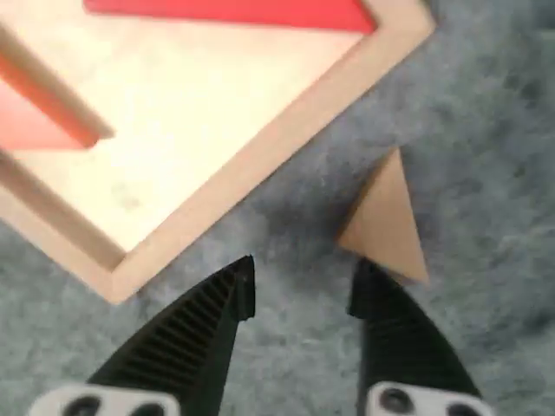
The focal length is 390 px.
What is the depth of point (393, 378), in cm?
8.1
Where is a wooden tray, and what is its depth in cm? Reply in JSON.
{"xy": [209, 104], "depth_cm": 10.9}
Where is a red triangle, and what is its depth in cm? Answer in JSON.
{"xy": [343, 15], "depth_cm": 9.4}
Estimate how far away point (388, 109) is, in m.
0.113
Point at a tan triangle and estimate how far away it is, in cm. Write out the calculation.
Position in the image: (380, 231)
Edge pixels: (344, 230), (413, 214)
Size in pixels = √((413 − 344)² + (230 − 214)²) = 71 px
Real size ≈ 2.1 cm
Depth = focal length × real size ÷ size in pixels = 390 × 2.1 ÷ 71 = 11.5 cm
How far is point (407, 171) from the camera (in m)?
0.120
